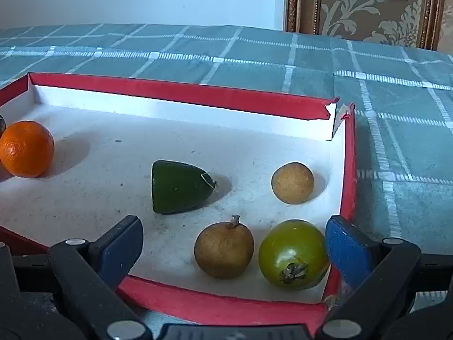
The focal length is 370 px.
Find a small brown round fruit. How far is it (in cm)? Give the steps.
Location: (226, 244)
Edges: (198, 264), (252, 236)
Span in pixels = sqrt((252 - 198)**2 + (264 - 236)**2) = 61 px
Real span ~ 3.0 cm
Depth = focal length * real span / span in pixels = 370 * 3.0 / 61 = 18.2 cm
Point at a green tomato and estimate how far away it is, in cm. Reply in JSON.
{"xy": [291, 256], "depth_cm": 15.7}
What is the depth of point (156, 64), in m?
0.452
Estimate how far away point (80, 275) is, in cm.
7.2
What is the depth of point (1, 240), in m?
0.157
